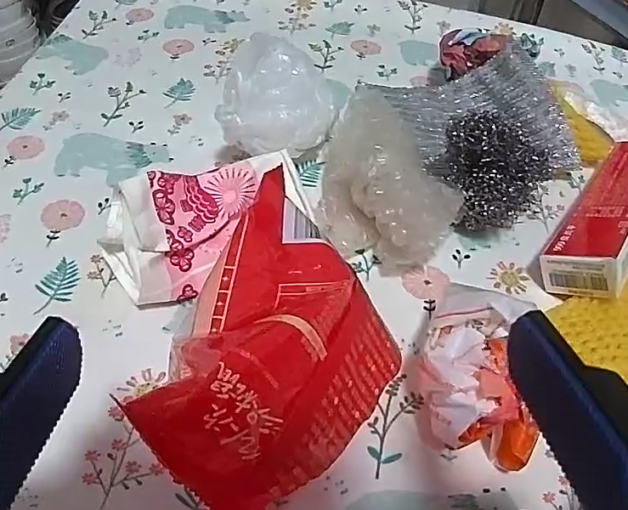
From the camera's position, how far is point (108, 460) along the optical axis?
16.9 centimetres

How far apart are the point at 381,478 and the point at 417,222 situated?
10.6 cm

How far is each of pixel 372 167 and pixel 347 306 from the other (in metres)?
0.085

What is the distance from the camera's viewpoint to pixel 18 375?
0.273 ft

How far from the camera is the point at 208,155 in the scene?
0.275 meters

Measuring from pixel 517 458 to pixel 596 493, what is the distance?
0.352 feet

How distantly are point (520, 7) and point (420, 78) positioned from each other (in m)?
0.383

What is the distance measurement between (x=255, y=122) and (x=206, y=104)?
72mm

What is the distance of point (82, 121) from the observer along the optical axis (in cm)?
27.9

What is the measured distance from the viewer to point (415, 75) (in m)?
0.349

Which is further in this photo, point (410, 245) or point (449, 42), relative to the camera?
point (449, 42)

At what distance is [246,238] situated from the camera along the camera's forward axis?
0.191 metres

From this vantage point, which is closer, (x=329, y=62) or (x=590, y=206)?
(x=590, y=206)

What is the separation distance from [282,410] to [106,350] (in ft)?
0.297

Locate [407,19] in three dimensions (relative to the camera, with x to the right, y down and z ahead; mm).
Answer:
(77, -188, 389)

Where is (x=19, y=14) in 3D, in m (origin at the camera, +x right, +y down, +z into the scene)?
(-0.551, -0.429, 0.787)

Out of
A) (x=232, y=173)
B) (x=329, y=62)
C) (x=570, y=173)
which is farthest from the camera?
(x=329, y=62)

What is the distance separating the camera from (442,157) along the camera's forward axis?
281mm

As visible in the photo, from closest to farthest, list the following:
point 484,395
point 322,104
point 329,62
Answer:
point 484,395 < point 322,104 < point 329,62

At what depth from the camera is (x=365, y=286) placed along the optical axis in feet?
0.774

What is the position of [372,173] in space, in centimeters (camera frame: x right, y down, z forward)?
(2.7, -3.6, 23.4)

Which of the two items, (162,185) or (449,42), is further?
(449,42)

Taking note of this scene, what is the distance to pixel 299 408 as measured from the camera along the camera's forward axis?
150mm
